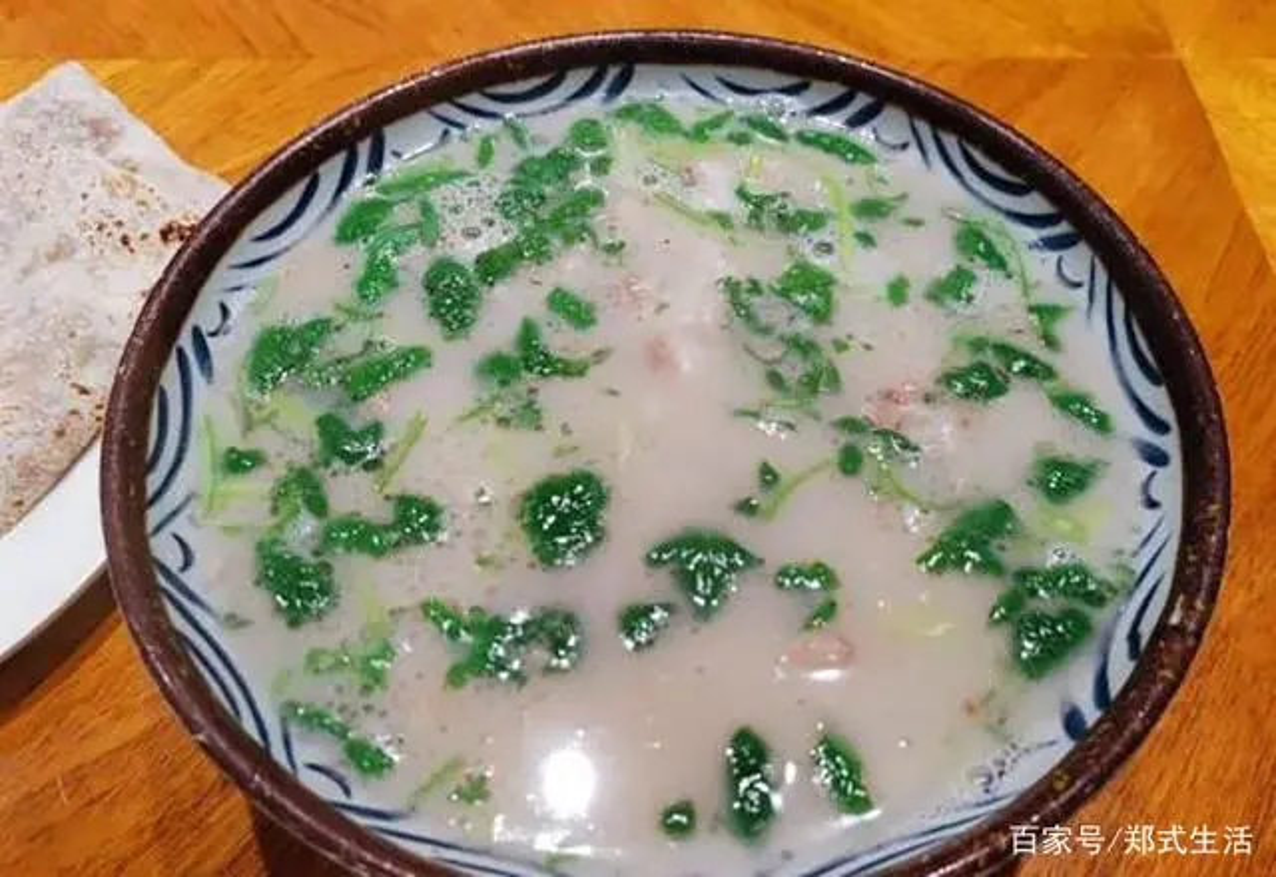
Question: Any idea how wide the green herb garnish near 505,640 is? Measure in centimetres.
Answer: 1.3 centimetres

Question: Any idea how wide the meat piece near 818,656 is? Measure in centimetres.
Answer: 1.0 centimetres

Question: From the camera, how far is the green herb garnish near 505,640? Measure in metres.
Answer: 0.464 metres

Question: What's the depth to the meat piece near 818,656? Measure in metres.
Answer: 0.461 metres

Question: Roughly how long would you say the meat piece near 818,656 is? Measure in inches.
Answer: 0.6 inches

